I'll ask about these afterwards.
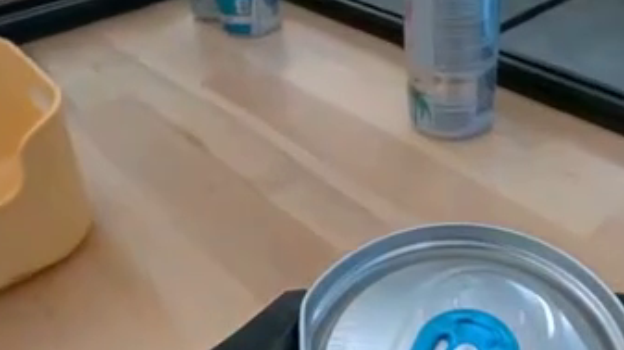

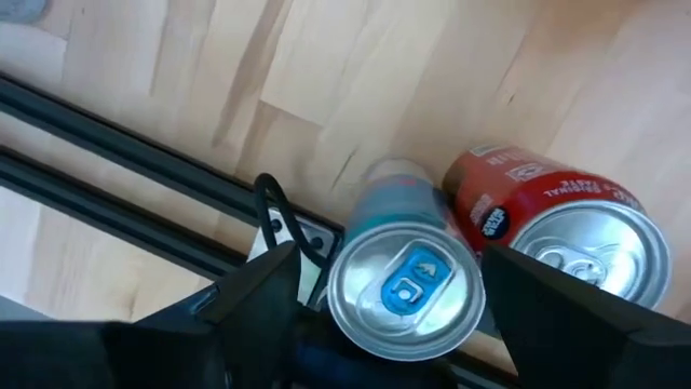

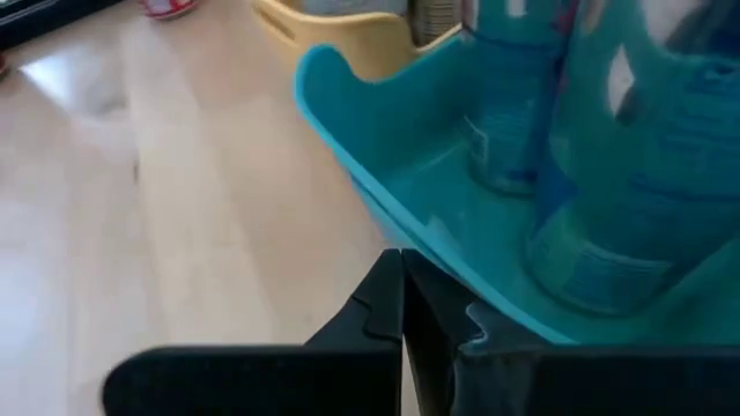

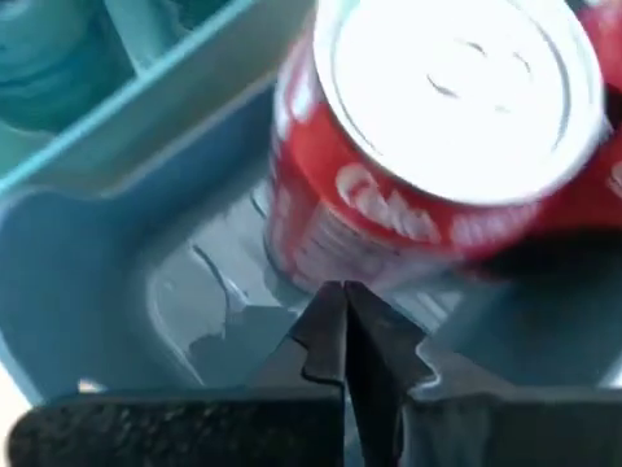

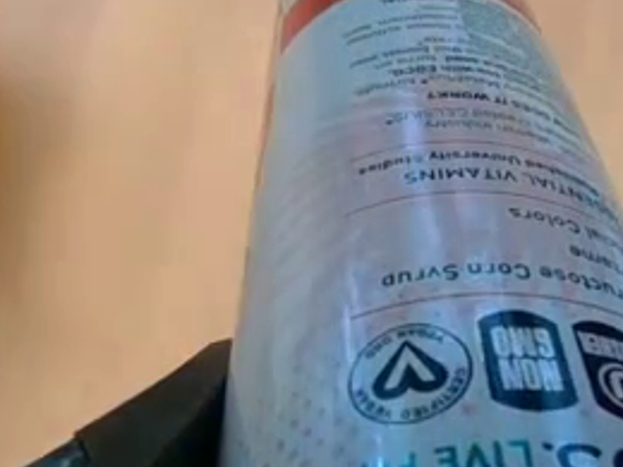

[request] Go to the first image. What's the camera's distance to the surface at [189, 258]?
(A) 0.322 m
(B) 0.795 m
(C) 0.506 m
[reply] A
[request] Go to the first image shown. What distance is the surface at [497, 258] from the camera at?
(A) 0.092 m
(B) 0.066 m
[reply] A
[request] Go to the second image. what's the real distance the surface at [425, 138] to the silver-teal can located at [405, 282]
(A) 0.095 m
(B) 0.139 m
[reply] B
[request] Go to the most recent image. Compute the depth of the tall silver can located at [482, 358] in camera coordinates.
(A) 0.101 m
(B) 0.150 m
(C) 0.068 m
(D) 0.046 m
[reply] C
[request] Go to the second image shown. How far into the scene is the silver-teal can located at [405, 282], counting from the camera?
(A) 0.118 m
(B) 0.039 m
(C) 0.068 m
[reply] A
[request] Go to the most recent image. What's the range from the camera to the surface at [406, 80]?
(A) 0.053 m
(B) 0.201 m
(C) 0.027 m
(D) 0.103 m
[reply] D
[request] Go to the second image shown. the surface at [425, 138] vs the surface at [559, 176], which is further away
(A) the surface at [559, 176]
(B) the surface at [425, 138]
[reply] B
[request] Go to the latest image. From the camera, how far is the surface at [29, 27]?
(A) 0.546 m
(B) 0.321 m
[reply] B
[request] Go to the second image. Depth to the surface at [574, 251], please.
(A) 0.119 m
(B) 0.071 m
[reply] A
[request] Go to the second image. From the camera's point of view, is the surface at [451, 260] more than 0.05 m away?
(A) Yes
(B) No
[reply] A
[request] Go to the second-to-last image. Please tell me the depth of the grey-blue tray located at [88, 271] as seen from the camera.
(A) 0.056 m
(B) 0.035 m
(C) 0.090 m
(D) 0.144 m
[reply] D
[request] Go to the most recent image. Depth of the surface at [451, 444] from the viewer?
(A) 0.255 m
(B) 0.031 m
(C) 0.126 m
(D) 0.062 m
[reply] D
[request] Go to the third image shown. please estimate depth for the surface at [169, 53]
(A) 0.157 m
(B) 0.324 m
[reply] B
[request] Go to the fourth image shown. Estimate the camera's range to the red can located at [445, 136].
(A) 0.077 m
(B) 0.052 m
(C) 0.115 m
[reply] A
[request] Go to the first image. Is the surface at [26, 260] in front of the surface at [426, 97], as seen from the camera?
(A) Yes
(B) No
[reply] A
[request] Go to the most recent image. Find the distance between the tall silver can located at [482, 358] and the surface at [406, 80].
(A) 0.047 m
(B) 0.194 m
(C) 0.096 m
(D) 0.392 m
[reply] A
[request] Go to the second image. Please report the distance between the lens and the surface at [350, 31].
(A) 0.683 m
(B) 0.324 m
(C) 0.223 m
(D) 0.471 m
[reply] C
